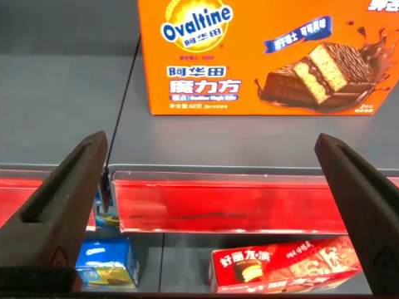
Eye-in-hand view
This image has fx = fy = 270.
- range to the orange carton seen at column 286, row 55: 18cm
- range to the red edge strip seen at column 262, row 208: 19cm
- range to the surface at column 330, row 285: 49cm
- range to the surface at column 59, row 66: 25cm
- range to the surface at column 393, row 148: 21cm
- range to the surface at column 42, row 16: 30cm
